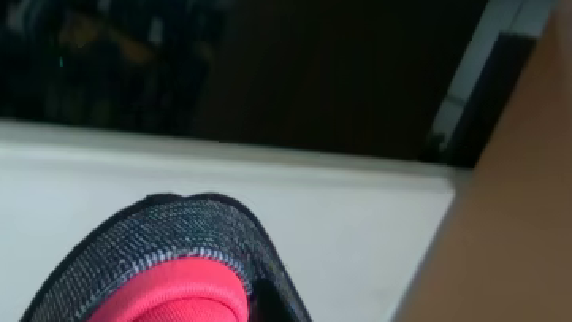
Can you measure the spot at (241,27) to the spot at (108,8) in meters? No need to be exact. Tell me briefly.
Just about 0.20 metres.
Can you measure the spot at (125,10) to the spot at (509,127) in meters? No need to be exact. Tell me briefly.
Just about 0.72 metres.
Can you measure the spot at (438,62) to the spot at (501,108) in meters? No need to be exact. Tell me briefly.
Just about 0.16 metres.
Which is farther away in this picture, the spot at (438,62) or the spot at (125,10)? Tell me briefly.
The farther one is the spot at (438,62).
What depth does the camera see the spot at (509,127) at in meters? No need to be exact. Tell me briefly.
Its depth is about 0.99 metres.
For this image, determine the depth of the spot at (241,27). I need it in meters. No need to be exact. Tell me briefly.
About 0.72 metres.
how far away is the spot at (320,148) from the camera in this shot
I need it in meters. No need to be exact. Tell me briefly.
Close to 0.92 metres.
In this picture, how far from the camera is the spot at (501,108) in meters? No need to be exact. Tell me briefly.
Estimated at 1.05 metres.
